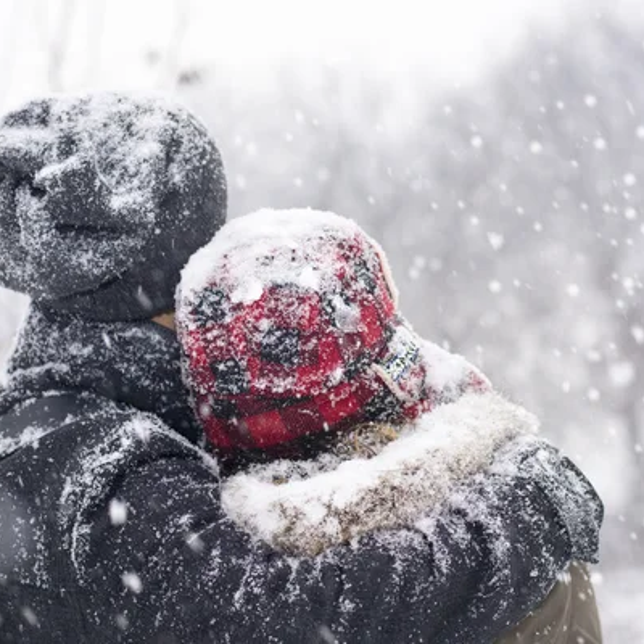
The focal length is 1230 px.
Find the true width of the red knit hat at (x=298, y=334).
(a) 41 cm (b) 159 cm (c) 20 cm (d) 80 cm
Answer:
c
Distance of the gray knit hat at (x=92, y=203) relative to the red knit hat at (x=298, y=334)?
(a) 21 cm (b) 35 cm
Answer:
a
